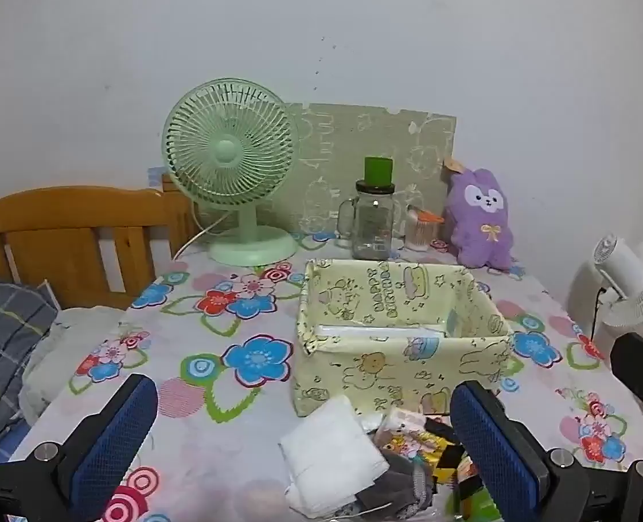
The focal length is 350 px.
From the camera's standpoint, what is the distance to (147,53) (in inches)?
24.37

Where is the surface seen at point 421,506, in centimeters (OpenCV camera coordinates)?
(7.6, 17.8, 20.5)

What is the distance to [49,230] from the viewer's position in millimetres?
755

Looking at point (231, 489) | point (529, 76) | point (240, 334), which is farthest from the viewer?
point (529, 76)

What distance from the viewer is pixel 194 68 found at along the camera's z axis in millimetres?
641

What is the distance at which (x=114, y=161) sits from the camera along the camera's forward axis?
0.72 m

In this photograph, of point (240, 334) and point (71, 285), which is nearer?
point (240, 334)

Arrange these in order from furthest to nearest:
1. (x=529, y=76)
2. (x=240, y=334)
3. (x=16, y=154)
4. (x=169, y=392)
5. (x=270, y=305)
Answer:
1. (x=16, y=154)
2. (x=529, y=76)
3. (x=270, y=305)
4. (x=240, y=334)
5. (x=169, y=392)

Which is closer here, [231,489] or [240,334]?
[231,489]

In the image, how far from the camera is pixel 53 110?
2.149 ft

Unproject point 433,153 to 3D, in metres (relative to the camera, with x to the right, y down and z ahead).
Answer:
(0.242, -0.231, 0.712)

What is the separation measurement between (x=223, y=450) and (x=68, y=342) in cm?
42.7

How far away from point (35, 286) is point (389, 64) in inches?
45.12

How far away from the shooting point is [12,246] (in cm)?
78.1

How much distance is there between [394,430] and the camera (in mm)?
243

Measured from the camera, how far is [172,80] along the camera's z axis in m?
0.65

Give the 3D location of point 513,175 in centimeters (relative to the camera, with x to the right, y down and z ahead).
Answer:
(44.7, -20.1, 71.9)

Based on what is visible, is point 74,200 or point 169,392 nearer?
point 169,392

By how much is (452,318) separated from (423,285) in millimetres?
56

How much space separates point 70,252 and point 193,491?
83.1 centimetres

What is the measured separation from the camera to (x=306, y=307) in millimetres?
313

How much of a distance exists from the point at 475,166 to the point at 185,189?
1.968ft

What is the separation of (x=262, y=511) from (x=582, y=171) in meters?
0.96
